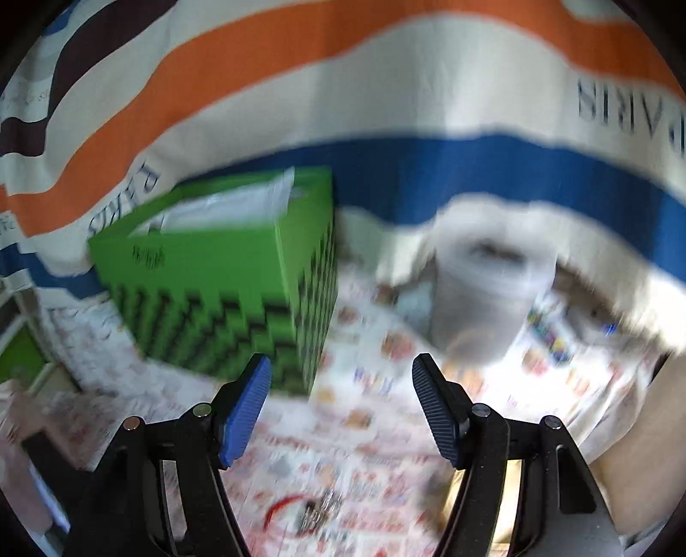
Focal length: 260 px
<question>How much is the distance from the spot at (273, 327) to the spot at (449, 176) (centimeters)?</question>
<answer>roughly 13.4cm</answer>
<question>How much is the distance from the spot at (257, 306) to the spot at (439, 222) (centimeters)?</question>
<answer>roughly 13.0cm</answer>
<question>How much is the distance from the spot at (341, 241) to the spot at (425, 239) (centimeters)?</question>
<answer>roughly 9.1cm</answer>
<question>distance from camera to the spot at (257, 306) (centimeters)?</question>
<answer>roughly 13.1cm</answer>
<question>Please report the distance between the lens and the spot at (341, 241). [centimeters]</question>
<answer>roughly 24.2cm</answer>
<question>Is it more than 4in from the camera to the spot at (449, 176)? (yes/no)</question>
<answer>yes</answer>
